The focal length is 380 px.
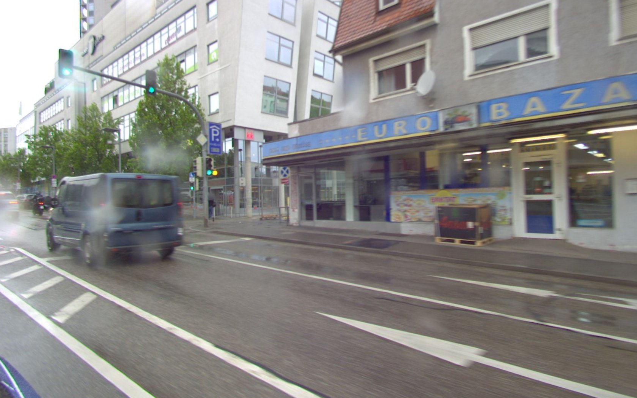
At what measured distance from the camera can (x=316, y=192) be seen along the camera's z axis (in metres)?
15.1

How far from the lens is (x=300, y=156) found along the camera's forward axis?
13434 mm

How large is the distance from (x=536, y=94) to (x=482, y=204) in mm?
3236

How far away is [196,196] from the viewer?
320 inches

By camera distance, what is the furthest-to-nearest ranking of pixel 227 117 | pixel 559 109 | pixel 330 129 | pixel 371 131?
1. pixel 227 117
2. pixel 330 129
3. pixel 371 131
4. pixel 559 109

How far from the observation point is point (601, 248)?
29.0ft

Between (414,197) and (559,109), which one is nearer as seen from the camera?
(559,109)

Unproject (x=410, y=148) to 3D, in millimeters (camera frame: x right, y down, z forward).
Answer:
(2712, -1456, 11307)

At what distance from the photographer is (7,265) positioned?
7.90 metres

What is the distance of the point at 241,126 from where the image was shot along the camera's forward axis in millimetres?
30232

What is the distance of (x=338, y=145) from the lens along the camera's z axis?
1238 centimetres

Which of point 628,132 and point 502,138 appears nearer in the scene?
point 628,132

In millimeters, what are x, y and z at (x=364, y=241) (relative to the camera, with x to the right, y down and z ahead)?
(1329, 1175, 11035)

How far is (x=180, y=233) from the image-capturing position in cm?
771

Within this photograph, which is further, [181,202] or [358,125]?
[358,125]

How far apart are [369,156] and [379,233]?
2.55 meters

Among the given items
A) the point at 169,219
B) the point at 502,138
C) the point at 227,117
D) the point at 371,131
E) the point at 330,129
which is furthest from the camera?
the point at 227,117

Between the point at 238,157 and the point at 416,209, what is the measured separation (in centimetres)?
2291

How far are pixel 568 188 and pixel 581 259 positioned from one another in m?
1.64

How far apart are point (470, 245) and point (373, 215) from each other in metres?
6.50

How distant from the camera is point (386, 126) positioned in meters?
11.1

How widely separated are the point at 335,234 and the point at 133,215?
6.89 m

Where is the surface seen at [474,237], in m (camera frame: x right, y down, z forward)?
(4.01, 0.96, 9.88)
